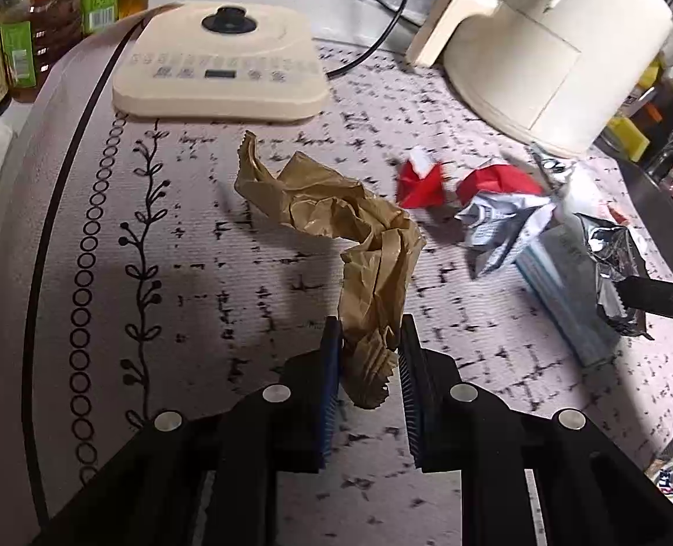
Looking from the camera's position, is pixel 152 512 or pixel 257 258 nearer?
pixel 152 512

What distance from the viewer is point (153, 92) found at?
197 millimetres

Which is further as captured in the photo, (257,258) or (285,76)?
(285,76)

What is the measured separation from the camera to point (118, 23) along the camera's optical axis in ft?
0.734

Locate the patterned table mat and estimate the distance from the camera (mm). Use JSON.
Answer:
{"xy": [205, 271], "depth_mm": 174}

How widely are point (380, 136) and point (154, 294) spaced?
0.211 meters

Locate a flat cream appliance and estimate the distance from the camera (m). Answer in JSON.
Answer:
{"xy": [221, 61], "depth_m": 0.234}

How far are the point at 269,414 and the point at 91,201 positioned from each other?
178mm

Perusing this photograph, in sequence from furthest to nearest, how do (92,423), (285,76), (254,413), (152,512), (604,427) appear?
(285,76) > (604,427) > (92,423) > (254,413) > (152,512)

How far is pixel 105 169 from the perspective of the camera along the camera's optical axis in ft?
0.612

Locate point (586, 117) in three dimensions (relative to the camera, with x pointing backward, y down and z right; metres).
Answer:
(-0.297, -0.168, 0.276)

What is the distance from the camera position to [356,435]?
0.150m

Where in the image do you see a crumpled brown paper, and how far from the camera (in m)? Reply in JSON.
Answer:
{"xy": [343, 219], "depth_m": 0.145}

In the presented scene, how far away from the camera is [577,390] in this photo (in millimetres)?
192

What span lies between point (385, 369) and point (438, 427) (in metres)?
0.049

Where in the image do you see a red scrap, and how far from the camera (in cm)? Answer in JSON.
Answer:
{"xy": [422, 181], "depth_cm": 22.3}

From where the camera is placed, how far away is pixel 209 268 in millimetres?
176

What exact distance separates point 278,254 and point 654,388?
33.1 cm

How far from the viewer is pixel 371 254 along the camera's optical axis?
126 mm

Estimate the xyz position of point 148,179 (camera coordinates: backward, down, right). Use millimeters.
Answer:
(-192, -54, -116)

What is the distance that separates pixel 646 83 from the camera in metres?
0.442
